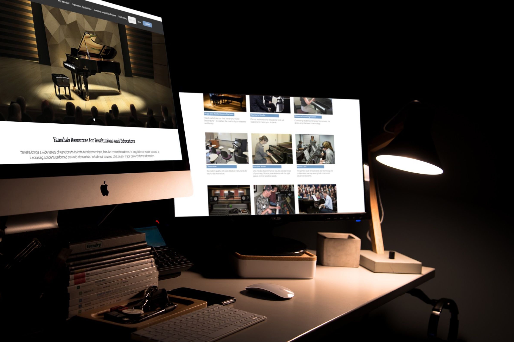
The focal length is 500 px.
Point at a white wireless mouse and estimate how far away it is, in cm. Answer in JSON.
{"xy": [272, 289], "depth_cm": 107.2}
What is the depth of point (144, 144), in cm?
111.4
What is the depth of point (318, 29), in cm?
184.6
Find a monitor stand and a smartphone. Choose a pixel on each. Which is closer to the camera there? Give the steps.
Monitor stand: at (270, 245), depth ≈ 129.0 cm
Smartphone: at (202, 296), depth ≈ 102.0 cm
Comparison: 102.0 < 129.0
Answer: smartphone
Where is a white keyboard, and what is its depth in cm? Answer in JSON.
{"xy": [197, 327], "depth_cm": 84.9}
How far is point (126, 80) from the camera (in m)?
1.125
